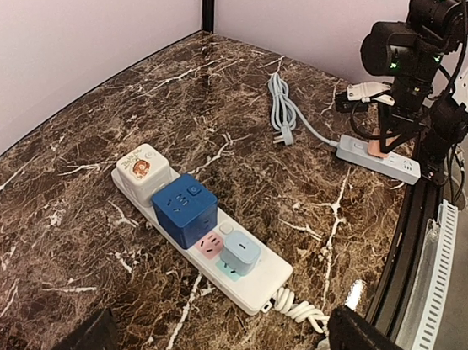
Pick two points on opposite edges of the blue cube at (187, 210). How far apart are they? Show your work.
Actual span ~ 7.8 cm
Edge pixels: (167, 185), (206, 233)
Apparent span = sqrt((206 - 167)**2 + (233 - 185)**2) = 62 px
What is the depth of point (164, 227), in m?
0.363
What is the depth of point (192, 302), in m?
0.341
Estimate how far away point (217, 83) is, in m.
0.656
